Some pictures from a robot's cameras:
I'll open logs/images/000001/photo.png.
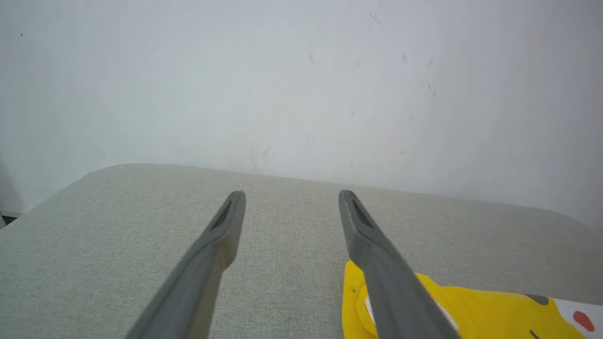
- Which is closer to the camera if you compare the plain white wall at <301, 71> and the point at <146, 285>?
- the point at <146, 285>
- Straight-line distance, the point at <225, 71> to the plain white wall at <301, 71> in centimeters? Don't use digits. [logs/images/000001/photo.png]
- seventeen centimetres
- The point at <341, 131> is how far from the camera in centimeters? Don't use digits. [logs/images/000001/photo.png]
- fifty-nine centimetres
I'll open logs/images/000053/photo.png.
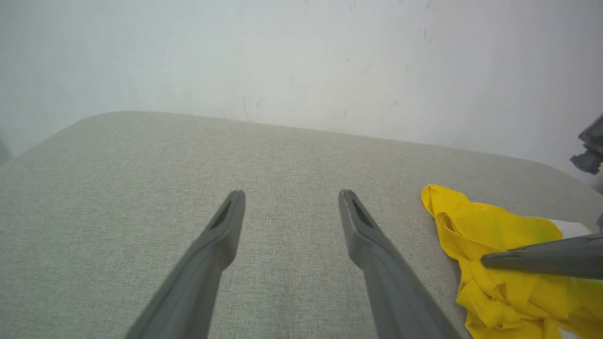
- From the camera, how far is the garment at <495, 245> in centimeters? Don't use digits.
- twenty-one centimetres
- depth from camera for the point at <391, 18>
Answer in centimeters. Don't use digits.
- fifty-one centimetres
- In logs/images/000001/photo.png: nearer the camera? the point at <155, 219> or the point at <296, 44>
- the point at <155, 219>
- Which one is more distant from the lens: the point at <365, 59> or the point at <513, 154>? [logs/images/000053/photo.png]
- the point at <513, 154>
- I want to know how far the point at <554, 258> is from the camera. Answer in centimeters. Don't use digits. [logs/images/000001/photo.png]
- thirty-three centimetres
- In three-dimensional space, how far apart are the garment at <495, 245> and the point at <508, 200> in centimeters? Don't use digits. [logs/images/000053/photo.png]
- seventeen centimetres
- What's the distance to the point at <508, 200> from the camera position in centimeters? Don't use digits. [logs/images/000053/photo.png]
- thirty-three centimetres
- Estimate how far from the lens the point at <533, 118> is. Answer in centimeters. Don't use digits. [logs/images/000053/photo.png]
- sixty-four centimetres
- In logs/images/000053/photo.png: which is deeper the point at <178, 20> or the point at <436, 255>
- the point at <178, 20>
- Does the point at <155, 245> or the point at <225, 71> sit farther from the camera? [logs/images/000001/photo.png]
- the point at <225, 71>
